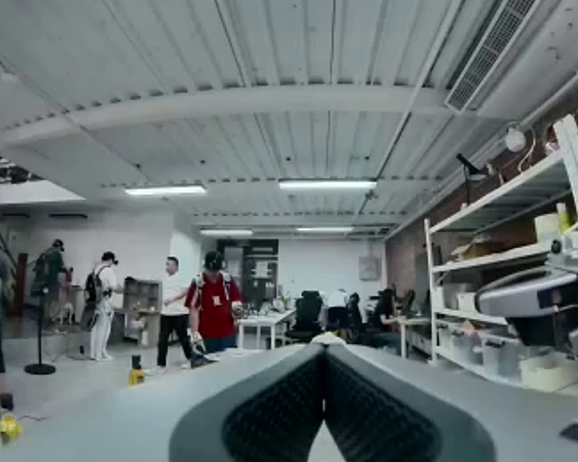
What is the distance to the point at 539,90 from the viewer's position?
139.7 cm

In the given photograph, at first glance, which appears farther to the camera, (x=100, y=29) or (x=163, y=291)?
(x=163, y=291)

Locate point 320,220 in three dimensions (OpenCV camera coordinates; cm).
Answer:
(59.6, -20.4, 513.8)

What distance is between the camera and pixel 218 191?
448.2cm

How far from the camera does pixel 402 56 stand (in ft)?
5.587

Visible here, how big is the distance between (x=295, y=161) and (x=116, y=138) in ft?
7.465

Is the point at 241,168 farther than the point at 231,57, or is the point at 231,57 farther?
the point at 241,168

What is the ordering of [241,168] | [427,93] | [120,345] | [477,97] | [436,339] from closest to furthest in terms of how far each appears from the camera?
[477,97]
[427,93]
[436,339]
[241,168]
[120,345]

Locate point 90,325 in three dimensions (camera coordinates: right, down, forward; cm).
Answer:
(-319.7, 152.0, 377.4)

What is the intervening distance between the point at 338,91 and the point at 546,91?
1714 millimetres

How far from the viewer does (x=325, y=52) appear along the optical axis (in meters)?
1.761

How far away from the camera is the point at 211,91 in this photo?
2.174 m

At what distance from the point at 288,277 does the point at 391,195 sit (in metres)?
2.533

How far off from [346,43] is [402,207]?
3.680 meters

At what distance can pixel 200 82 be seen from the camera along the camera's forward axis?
2.119 meters

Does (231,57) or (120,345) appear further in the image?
(120,345)

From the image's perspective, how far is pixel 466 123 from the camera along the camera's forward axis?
2.430 meters

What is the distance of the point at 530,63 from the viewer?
3.895 feet

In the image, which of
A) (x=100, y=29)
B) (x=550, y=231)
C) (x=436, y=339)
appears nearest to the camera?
(x=550, y=231)

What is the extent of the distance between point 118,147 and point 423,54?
3.555 m

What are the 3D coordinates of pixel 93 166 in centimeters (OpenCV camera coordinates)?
(-303.9, -95.4, 369.6)

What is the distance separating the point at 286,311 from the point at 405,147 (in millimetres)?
3694

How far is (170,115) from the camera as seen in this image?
2253 mm
